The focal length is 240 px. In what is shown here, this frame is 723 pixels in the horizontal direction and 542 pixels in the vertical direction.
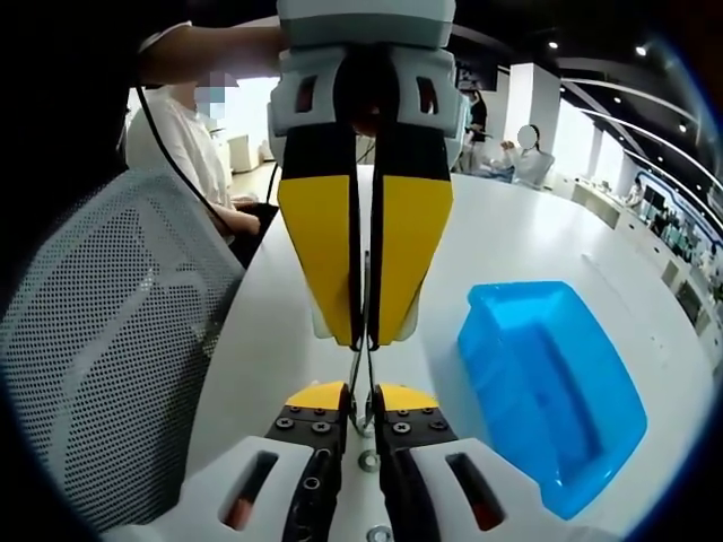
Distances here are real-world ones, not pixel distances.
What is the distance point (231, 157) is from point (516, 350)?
4.217 metres

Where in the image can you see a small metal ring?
[369, 459]

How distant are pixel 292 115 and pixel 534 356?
9.25 inches

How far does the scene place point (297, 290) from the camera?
0.223 m

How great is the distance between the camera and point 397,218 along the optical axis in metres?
0.060

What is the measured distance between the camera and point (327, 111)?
2.55 inches

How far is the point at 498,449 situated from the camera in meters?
0.103

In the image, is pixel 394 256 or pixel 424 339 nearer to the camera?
pixel 394 256

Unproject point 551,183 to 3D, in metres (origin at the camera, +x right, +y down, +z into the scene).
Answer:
(2.547, -1.265, 2.336)

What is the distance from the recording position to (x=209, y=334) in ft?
0.606

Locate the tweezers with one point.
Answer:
[371,369]

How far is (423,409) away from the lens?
0.262 ft

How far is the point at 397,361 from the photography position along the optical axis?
0.548ft

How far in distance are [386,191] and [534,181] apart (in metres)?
2.305

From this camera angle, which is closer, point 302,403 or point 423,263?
point 423,263

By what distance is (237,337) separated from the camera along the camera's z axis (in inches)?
6.84

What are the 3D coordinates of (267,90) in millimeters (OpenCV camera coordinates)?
(-1675, -3190, 2939)

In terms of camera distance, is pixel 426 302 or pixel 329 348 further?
pixel 426 302

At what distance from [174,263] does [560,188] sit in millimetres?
3489
